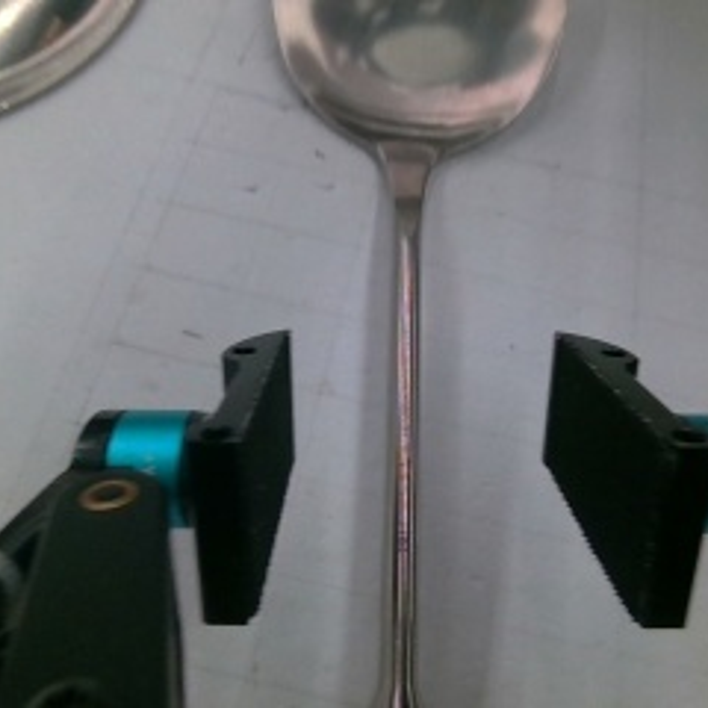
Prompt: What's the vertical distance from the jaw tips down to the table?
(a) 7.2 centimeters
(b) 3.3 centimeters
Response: (b)

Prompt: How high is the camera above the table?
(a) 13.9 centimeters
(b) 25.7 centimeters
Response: (a)

